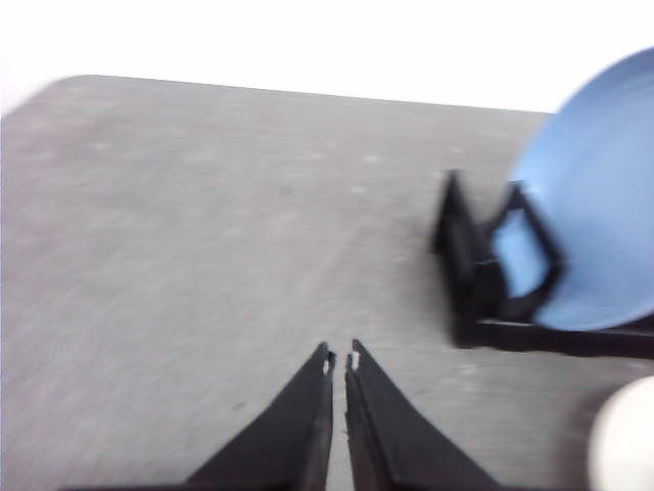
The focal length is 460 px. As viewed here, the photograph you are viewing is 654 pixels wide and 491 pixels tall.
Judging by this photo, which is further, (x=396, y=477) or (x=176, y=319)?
(x=176, y=319)

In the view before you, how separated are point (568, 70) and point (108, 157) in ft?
2.062

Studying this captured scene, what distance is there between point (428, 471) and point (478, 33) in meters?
0.690

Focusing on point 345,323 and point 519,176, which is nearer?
point 345,323

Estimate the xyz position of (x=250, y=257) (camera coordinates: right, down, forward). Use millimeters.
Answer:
(-75, 10, 390)

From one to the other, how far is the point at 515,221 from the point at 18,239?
412 millimetres

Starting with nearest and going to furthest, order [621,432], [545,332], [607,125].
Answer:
[621,432] < [545,332] < [607,125]

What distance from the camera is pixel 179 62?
2.239 ft

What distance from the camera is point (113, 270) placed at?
1.193 feet

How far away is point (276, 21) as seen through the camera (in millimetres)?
645

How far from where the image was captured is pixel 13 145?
50.7 cm

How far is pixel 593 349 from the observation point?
0.328m

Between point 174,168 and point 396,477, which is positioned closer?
point 396,477

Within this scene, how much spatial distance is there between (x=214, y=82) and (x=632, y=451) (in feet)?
2.190

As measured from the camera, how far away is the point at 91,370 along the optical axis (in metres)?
0.291

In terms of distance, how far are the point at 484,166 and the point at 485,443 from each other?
36.7 cm

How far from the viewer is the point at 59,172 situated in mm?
471

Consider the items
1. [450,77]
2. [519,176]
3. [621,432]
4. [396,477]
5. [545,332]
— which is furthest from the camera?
[450,77]

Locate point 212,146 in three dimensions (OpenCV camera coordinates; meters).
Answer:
(-0.149, -0.114, 0.542)

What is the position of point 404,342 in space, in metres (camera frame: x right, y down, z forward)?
(0.045, 0.069, 0.331)

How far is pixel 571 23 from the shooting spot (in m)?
0.640

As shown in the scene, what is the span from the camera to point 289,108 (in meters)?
0.654

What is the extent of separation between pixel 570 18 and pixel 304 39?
1.205ft
